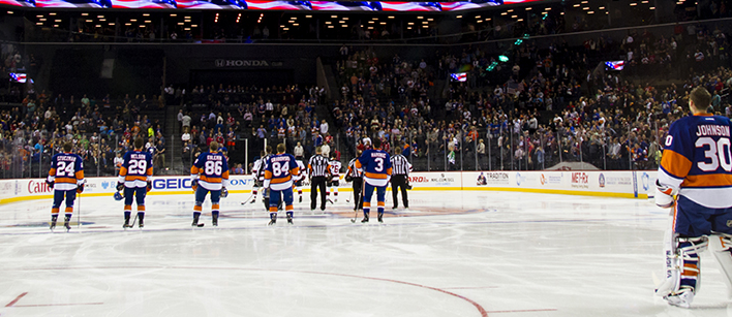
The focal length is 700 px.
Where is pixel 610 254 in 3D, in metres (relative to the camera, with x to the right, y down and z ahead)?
(2.80, 1.10, 8.21)

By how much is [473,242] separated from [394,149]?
1713cm

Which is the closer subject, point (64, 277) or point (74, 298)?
point (74, 298)

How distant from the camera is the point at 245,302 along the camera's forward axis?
541 cm

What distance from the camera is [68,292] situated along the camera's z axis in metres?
5.91

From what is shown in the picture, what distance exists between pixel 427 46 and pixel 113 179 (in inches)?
819

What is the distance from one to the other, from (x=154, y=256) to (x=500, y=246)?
437 cm

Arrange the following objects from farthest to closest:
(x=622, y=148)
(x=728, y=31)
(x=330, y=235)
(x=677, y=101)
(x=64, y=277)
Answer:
(x=728, y=31) → (x=677, y=101) → (x=622, y=148) → (x=330, y=235) → (x=64, y=277)

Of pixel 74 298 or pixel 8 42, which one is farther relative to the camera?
pixel 8 42

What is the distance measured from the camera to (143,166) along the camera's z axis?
12.9 meters

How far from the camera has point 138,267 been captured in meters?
7.45

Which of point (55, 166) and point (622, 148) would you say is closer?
point (55, 166)

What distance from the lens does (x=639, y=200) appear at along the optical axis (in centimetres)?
1999

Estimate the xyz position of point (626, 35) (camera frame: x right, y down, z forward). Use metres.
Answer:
(13.52, -6.43, 36.68)

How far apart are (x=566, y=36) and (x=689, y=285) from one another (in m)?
34.7

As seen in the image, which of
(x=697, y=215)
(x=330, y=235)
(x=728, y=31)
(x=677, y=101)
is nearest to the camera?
(x=697, y=215)

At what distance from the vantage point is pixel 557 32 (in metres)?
37.8

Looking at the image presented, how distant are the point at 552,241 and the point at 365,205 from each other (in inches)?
191

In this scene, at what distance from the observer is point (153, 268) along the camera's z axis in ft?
24.1

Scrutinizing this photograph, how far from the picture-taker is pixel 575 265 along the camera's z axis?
728cm

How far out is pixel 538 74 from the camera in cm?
3539

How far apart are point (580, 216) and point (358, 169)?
4971mm

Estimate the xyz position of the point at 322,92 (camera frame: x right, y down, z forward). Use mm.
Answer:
(-2288, -3426, 35998)
